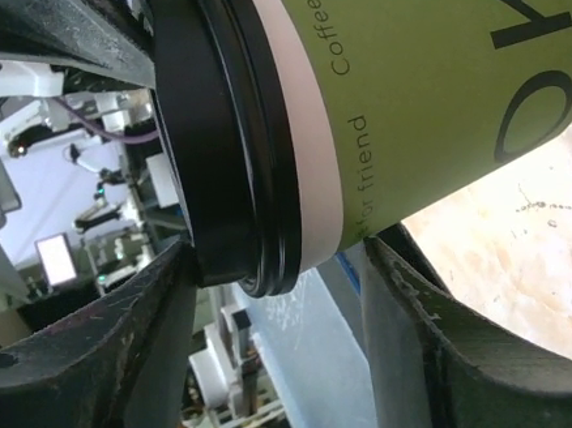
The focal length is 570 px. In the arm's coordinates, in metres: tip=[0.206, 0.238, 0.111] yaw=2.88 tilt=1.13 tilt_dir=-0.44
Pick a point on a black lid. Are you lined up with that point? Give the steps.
Black lid: pixel (223, 125)
Where the gripper would land if it went straight down: (570, 147)
Gap right in the picture ≈ 0.003 m
Gap up in the picture ≈ 0.046 m
Picture right, in the arm's axes = (cos(yaw), sin(yaw)) = (cos(2.88), sin(2.88)) = (-0.966, 0.259)
Picture up, in the arm's axes = (-sin(yaw), cos(yaw)) = (-0.259, -0.966)
Move = gap right * picture right + gap up * picture up = 0.003 * (-0.966, 0.259) + 0.046 * (-0.259, -0.966) = (-0.015, -0.044) m
Target = tip + move = (0.206, 0.238) + (-0.015, -0.044) = (0.191, 0.194) m
Distance to move = sqrt((-0.015)^2 + (-0.044)^2) = 0.046 m
Lined up (within 0.02 m)? 0.046 >= 0.02, so no
